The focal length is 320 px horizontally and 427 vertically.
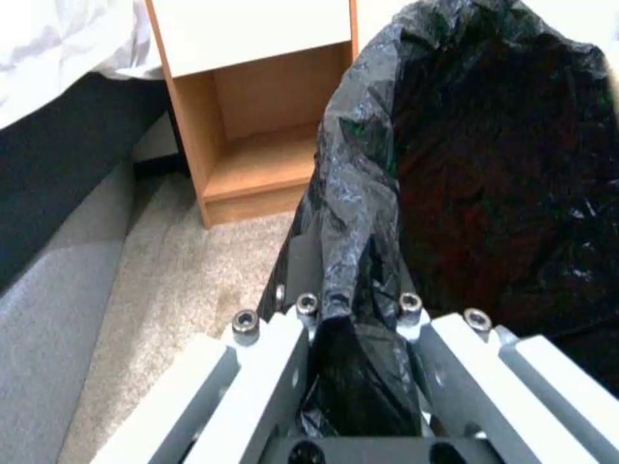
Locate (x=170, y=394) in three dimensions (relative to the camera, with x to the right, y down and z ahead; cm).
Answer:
(-3.1, 2.7, 7.0)

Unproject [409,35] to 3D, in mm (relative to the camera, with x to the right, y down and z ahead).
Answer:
(45, -65, 139)

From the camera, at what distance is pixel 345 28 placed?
0.610 metres

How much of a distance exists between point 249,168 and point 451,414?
78.4 cm

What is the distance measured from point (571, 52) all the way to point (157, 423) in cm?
21.3

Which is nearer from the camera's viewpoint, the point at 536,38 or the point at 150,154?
the point at 536,38

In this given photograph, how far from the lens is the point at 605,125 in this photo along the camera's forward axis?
16.7 centimetres

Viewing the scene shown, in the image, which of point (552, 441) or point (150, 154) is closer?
point (552, 441)

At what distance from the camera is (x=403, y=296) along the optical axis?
97 mm

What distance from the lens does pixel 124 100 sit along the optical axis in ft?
2.079

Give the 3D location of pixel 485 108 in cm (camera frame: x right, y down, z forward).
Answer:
(10.1, -5.3, 17.9)

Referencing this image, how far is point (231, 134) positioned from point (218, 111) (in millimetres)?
75

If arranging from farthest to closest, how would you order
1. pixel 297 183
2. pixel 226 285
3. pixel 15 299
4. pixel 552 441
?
pixel 297 183 → pixel 226 285 → pixel 15 299 → pixel 552 441

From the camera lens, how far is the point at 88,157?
522 millimetres

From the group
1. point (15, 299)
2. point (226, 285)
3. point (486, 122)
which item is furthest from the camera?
point (226, 285)

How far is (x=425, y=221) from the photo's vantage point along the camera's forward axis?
21.7 cm

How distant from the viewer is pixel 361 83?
129mm

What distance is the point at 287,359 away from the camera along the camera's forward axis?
0.078m

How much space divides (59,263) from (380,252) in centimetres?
54.6

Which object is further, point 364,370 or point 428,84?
point 428,84

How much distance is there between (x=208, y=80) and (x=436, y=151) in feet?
2.699

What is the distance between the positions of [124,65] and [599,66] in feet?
2.233

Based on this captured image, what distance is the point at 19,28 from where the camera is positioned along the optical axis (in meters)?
0.340
